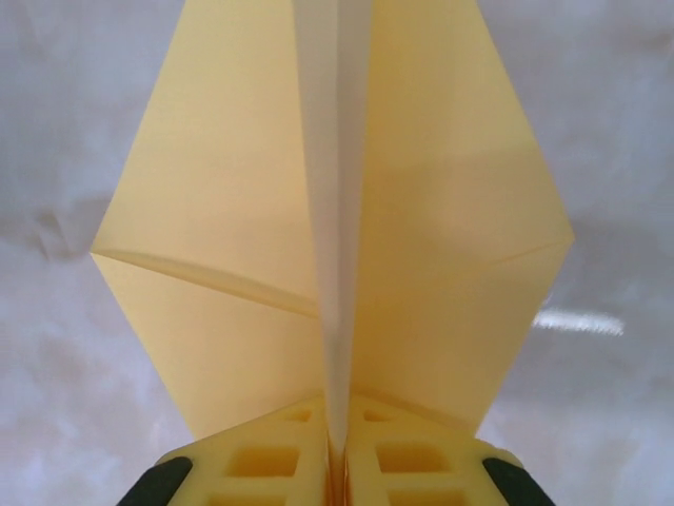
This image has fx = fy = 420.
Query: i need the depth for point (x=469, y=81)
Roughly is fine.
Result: About 9 centimeters
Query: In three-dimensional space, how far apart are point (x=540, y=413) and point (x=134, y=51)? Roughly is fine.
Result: About 20 centimeters
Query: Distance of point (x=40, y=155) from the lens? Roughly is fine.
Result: About 16 centimeters
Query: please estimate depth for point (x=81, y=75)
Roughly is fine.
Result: About 16 centimeters
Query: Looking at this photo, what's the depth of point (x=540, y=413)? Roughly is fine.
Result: About 14 centimeters
